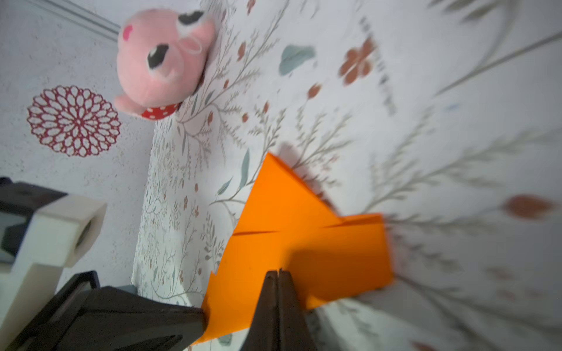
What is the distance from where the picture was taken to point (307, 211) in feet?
0.305

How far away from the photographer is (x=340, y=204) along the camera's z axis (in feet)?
0.271

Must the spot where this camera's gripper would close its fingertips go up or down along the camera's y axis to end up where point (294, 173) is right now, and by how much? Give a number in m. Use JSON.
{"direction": "up", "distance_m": 0.049}

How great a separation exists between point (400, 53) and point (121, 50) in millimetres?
268

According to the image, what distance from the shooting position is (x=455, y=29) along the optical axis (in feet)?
0.197

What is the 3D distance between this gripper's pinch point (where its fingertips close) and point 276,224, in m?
0.026

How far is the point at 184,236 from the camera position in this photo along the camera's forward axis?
23.2 centimetres

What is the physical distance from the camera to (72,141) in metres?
0.507

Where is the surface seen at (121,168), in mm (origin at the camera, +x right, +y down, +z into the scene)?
(-461, -7, 569)

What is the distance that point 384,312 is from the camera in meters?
0.065

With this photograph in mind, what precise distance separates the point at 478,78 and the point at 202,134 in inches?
9.03

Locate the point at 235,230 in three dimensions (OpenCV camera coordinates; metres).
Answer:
(-0.031, 0.039, 0.138)

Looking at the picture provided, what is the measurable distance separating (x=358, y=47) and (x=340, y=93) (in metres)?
0.019

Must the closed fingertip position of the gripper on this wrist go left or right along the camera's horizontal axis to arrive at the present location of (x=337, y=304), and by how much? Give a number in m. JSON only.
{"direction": "right", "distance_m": 0.024}

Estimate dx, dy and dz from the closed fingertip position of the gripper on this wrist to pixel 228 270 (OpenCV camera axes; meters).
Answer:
(-0.035, 0.016, 0.045)

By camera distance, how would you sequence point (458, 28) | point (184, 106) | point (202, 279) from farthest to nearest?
point (184, 106)
point (202, 279)
point (458, 28)

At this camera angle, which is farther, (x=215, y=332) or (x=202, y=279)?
(x=202, y=279)

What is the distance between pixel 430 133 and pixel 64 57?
2.537 feet

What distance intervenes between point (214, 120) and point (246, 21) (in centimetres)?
9.0

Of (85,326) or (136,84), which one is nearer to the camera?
(85,326)

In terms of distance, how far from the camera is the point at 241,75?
172 mm

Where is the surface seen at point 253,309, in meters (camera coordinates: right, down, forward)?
(-0.016, 0.076, 0.114)

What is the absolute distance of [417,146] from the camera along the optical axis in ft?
0.210

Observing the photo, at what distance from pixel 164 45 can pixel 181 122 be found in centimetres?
13.8

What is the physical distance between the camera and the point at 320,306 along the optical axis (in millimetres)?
82

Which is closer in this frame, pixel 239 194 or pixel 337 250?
pixel 337 250

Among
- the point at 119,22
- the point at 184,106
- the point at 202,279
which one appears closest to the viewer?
the point at 202,279
